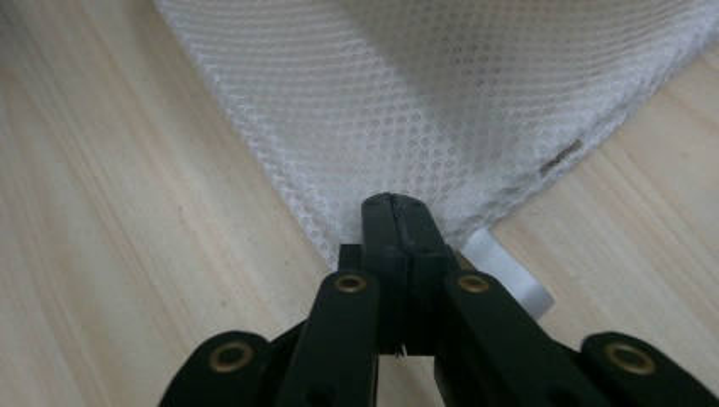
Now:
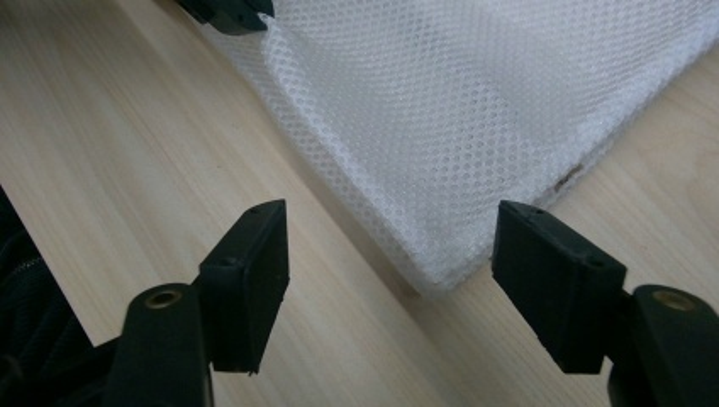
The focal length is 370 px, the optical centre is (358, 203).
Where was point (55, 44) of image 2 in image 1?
[0, 80]
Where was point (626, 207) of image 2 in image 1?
out of view
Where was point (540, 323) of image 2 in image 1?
on the gripper
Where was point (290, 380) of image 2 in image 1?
out of view
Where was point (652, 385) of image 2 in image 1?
on the gripper
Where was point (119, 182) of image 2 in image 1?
[71, 305]
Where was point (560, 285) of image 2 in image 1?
on the gripper
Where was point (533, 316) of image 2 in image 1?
on the gripper
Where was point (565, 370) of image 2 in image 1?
on the gripper
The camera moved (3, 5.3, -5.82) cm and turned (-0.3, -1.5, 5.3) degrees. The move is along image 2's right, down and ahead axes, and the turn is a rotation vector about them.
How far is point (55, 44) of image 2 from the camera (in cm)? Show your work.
In image 1: (0, 80)
Lens distortion: small
Without the rotation = (0, 80) rotated by (0.3, 1.5, -5.3) degrees = (8, 113)
Disparity in y = 113 - 44 = 69 px
Pixels from centre = 113 - 203 = -90 px
Depth = (focal length * move down - pixels from centre * move ahead) / disparity = (370 * 5.3 - (-90) * (-5.82)) / 69 = (1961 - 523.8) / 69 = 1437.2 / 69 = 20.8 cm
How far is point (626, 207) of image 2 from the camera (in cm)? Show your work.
In image 1: out of view, so can't triangulate
Depth: about 15.2 cm
